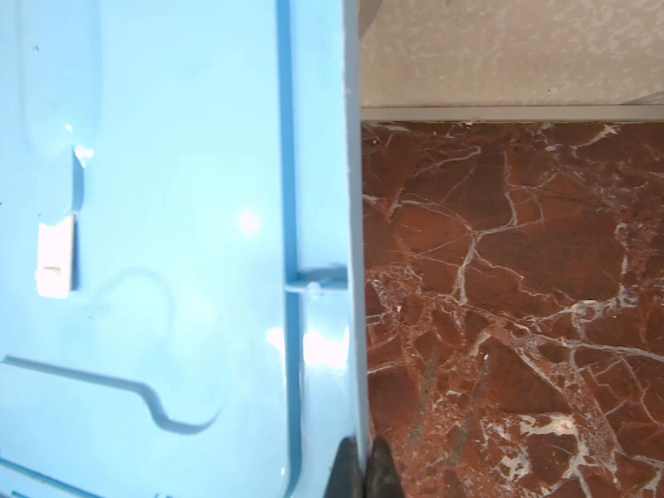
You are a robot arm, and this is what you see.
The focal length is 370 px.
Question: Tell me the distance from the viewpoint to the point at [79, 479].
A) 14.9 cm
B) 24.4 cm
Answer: A) 14.9 cm

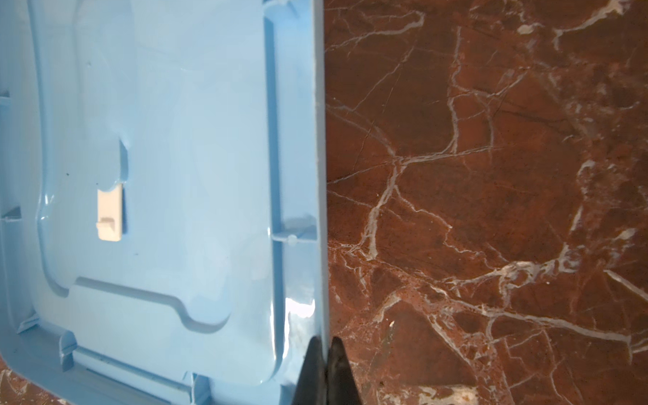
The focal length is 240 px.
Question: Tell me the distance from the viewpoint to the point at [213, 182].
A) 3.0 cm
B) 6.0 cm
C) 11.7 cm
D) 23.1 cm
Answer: C) 11.7 cm

